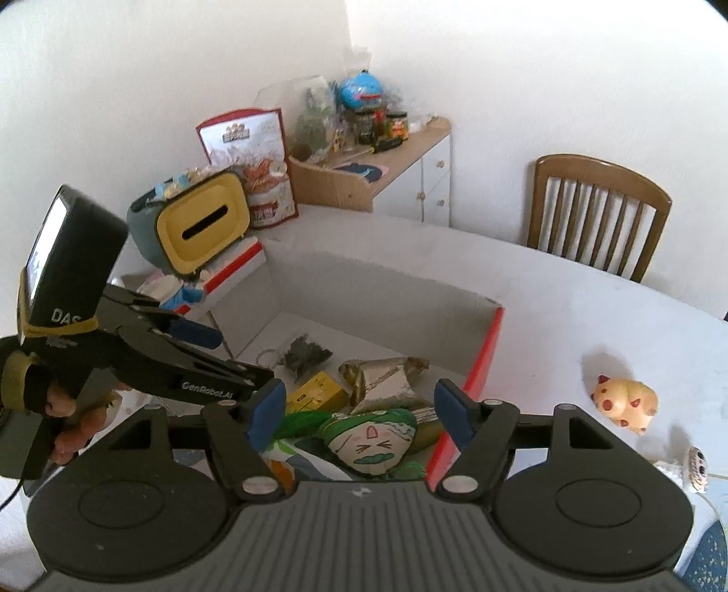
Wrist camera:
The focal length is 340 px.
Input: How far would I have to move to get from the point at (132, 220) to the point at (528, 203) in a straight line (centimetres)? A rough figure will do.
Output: Around 114 centimetres.
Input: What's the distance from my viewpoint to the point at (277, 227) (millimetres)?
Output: The point at (277, 227) sits about 630 millimetres away.
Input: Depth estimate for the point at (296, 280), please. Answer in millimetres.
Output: Looks like 393 millimetres.
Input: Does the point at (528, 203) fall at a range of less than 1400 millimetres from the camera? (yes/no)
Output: yes
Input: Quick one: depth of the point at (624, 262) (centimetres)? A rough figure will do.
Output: 85 centimetres from the camera.
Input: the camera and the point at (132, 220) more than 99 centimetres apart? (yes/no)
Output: no
